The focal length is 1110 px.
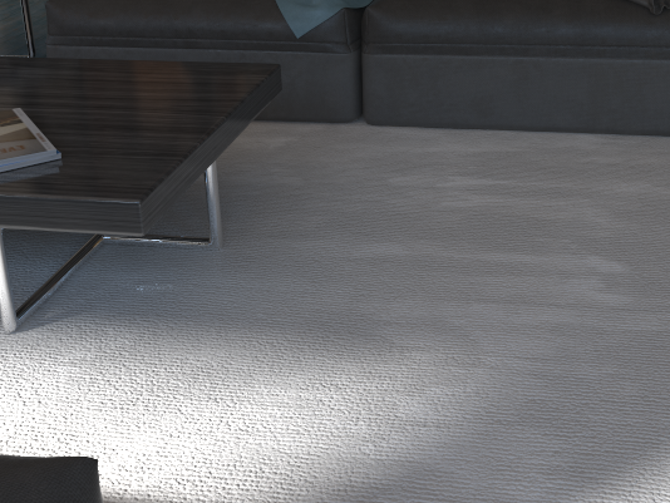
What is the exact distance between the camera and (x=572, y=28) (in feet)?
9.86

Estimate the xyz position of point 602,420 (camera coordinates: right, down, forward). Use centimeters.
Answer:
(44, 28, 184)

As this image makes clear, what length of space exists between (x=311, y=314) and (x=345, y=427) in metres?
0.40

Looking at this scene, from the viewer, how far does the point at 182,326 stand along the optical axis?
7.22ft

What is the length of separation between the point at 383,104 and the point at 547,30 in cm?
52

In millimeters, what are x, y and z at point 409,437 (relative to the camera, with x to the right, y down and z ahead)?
(122, 300, 1827)

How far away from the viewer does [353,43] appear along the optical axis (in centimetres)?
321

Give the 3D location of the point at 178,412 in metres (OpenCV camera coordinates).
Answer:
(-0.27, 0.27, 1.93)

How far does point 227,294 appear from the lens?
7.57 ft

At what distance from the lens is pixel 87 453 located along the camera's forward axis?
6.03 ft

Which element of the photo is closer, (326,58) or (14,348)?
(14,348)

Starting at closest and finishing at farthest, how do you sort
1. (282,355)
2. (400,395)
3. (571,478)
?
(571,478) < (400,395) < (282,355)

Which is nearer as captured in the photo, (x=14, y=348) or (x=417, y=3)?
(x=14, y=348)

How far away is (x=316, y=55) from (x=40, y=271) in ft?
3.75

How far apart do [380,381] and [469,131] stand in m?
1.35

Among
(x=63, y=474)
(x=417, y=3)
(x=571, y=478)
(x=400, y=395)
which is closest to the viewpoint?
(x=63, y=474)

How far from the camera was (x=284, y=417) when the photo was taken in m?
1.91

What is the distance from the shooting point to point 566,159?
9.60 ft

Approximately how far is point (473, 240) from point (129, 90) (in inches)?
34.3

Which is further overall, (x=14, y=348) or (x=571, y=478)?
(x=14, y=348)

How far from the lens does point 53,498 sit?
3.82 feet

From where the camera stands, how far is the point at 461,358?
6.71 ft

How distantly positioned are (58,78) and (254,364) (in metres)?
1.05
